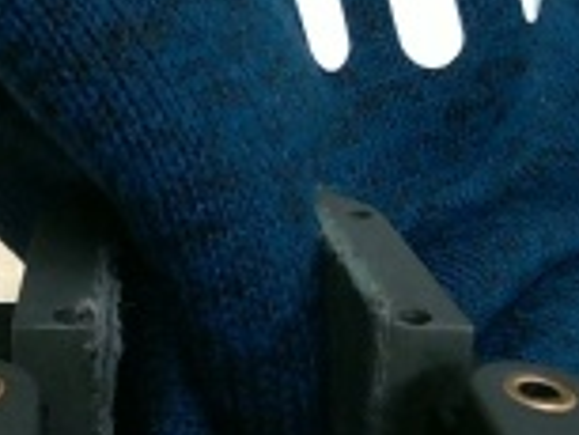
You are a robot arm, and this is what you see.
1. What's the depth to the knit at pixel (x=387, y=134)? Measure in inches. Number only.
5.2
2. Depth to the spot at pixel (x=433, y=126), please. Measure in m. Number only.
0.141
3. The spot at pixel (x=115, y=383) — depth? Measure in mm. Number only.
86
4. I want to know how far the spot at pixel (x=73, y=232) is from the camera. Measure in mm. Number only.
89
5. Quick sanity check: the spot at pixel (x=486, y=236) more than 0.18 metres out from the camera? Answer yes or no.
no
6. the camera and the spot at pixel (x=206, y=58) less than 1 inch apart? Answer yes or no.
no
